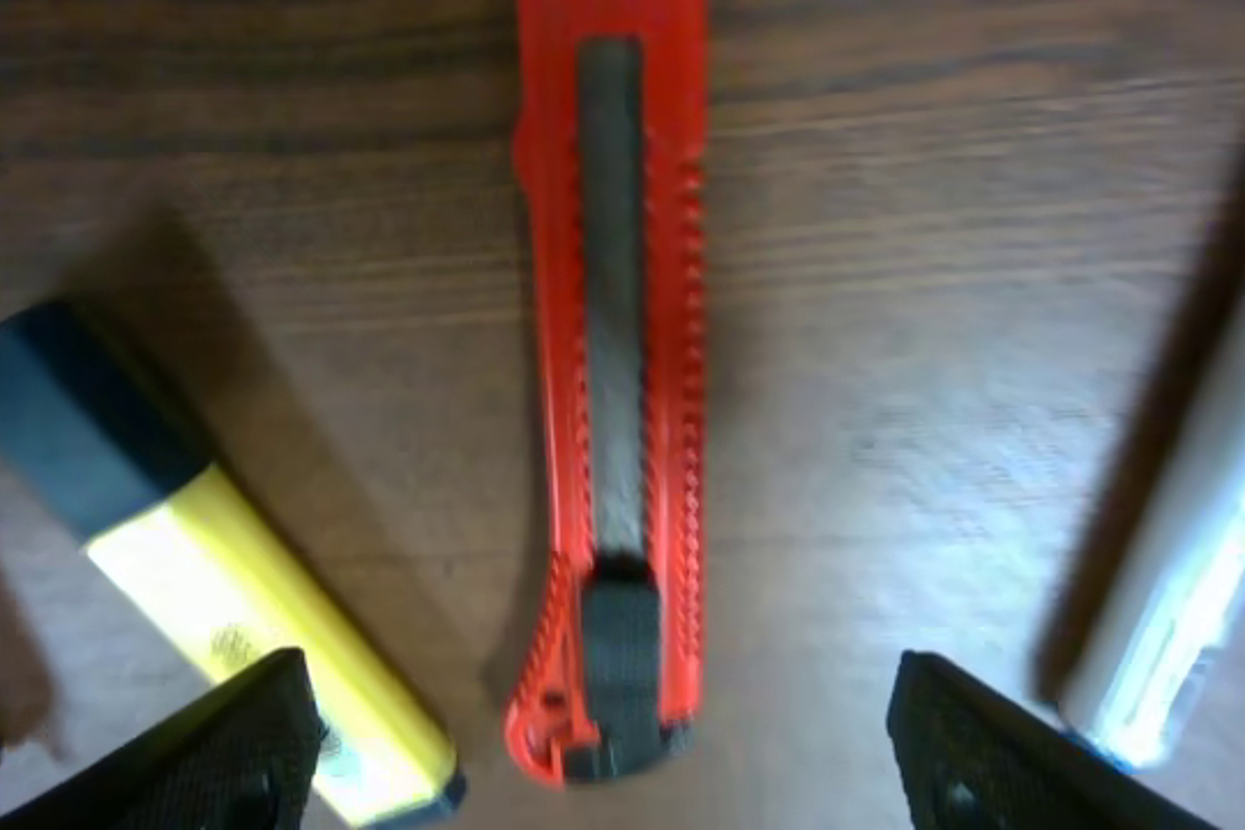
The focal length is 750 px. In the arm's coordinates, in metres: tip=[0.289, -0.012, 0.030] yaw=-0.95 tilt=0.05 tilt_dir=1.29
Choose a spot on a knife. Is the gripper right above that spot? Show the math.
Knife: pixel (612, 393)
Spot straight below the gripper: (615, 549)
Offset right in the picture ≈ -0.001 m
Offset up in the picture ≈ 0.028 m
Picture right, in the arm's axes = (cos(yaw), sin(yaw)) = (cos(-0.95), sin(-0.95)) = (0.582, -0.813)
Picture up, in the arm's axes = (-sin(yaw), cos(yaw)) = (0.813, 0.582)
Move = offset right * picture right + offset up * picture up = -0.001 * (0.582, -0.813) + 0.028 * (0.813, 0.582) = (0.022, 0.017) m
Goal = tip + move = (0.289, -0.012) + (0.022, 0.017) = (0.311, 0.005) m
Length of the move = sqrt(0.022^2 + 0.017^2) = 0.028 m
Lined up (within 0.02 m)? 0.028 >= 0.02, so no
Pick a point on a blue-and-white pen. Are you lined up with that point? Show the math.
Blue-and-white pen: pixel (1216, 508)
Spot straight below the gripper: (615, 549)
Offset right in the picture ≈ 0.092 m
Offset up in the picture ≈ 0.012 m
Picture right, in the arm's axes = (cos(yaw), sin(yaw)) = (cos(-0.95), sin(-0.95)) = (0.582, -0.813)
Picture up, in the arm's axes = (-sin(yaw), cos(yaw)) = (0.813, 0.582)
Move = offset right * picture right + offset up * picture up = 0.092 * (0.582, -0.813) + 0.012 * (0.813, 0.582) = (0.063, -0.068) m
Goal = tip + move = (0.289, -0.012) + (0.063, -0.068) = (0.352, -0.080) m
Length of the move = sqrt(0.063^2 + (-0.068)^2) = 0.093 m
Lined up (within 0.02 m)? 0.093 >= 0.02, so no
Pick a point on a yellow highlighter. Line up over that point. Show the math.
Yellow highlighter: pixel (227, 586)
Spot straight below the gripper: (615, 549)
Offset right in the picture ≈ -0.064 m
Offset up in the picture ≈ -0.005 m
Picture right, in the arm's axes = (cos(yaw), sin(yaw)) = (cos(-0.95), sin(-0.95)) = (0.582, -0.813)
Picture up, in the arm's axes = (-sin(yaw), cos(yaw)) = (0.813, 0.582)
Move = offset right * picture right + offset up * picture up = -0.064 * (0.582, -0.813) + (-0.005) * (0.813, 0.582) = (-0.041, 0.049) m
Goal = tip + move = (0.289, -0.012) + (-0.041, 0.049) = (0.248, 0.037) m
Length of the move = sqrt((-0.041)^2 + 0.049^2) = 0.064 m
Lined up already (within 0.02 m)? 0.064 >= 0.02, so no
